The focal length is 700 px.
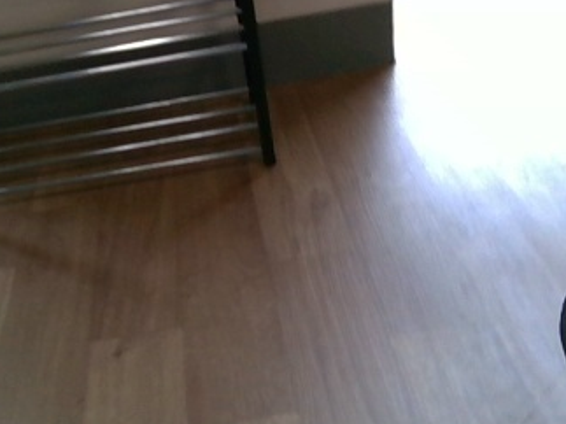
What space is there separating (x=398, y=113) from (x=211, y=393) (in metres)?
0.537

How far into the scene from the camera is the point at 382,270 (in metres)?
0.799

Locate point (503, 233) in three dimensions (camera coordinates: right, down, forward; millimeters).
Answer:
(250, 23, 829)

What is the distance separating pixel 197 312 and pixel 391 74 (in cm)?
57.5

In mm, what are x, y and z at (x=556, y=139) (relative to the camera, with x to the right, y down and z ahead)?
(365, -100, 966)

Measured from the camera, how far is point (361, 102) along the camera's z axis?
1.087m

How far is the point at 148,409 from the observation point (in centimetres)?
68.6

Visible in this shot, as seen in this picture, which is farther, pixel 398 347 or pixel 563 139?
pixel 563 139

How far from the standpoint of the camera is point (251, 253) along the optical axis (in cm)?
83.7

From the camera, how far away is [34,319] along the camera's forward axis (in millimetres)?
776

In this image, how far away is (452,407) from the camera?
667 millimetres

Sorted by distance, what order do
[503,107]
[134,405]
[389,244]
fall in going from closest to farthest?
[134,405] < [389,244] < [503,107]

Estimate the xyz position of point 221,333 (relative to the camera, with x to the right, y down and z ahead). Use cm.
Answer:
(-6.6, 12.7, 74.8)

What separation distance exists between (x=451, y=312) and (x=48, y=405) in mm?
417

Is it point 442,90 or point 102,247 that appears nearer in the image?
point 102,247

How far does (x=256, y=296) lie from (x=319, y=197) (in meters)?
0.184

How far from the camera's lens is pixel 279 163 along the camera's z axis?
3.184 feet

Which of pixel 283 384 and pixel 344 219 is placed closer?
pixel 283 384

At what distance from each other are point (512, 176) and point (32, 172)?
66.8 cm

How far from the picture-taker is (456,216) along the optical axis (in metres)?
0.860

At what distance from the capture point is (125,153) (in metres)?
1.036

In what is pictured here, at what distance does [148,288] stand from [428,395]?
0.325m

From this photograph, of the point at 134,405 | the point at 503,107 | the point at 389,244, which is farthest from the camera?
the point at 503,107
